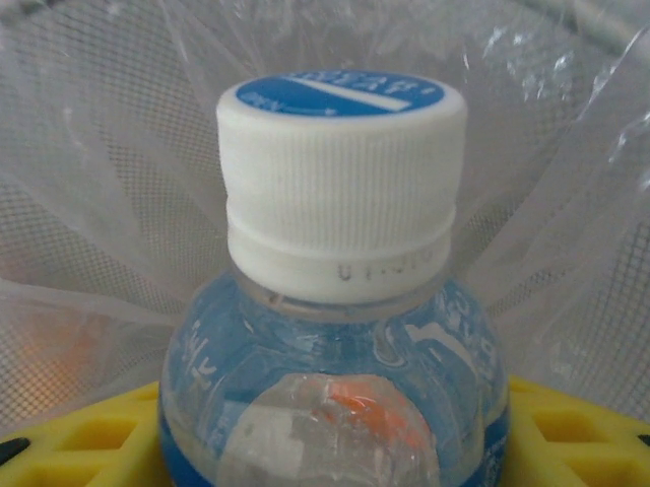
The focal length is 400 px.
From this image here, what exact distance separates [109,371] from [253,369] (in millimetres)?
189

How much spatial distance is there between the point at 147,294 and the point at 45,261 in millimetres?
59

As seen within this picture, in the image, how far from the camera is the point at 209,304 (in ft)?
0.245

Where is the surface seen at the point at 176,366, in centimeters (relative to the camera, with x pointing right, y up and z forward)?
(-2.6, -2.1, 6.9)

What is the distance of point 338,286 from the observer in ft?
0.201

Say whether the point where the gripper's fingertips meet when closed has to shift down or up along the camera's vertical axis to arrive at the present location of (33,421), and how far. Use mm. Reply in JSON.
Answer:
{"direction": "down", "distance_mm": 44}

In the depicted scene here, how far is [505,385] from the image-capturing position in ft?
0.236

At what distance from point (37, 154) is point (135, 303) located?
95 mm

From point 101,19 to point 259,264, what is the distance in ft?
0.376

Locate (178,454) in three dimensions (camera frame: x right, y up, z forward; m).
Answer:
(-0.023, -0.032, 0.061)

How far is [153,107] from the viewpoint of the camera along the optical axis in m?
0.155

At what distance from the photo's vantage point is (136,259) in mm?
199

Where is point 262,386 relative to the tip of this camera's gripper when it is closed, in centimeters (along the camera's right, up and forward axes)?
(-1.1, 1.4, -3.3)

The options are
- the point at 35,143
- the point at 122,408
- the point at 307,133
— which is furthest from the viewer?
the point at 35,143

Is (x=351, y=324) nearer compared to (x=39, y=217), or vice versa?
(x=351, y=324)

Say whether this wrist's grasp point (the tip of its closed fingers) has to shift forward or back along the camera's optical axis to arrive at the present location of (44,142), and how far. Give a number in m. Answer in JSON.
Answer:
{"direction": "forward", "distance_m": 0.050}

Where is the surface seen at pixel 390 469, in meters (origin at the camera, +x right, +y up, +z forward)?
(0.009, -0.032, 0.056)

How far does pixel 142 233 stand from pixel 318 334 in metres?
0.159

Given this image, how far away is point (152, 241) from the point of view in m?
0.200

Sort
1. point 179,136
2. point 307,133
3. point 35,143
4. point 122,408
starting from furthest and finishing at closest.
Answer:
point 179,136, point 35,143, point 122,408, point 307,133

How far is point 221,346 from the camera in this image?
0.067m

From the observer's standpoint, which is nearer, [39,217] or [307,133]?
[307,133]

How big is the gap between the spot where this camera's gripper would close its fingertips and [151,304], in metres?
0.162

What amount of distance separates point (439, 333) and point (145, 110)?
0.469 feet

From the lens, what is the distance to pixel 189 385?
0.065 metres

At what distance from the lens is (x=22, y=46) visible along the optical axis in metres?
0.122
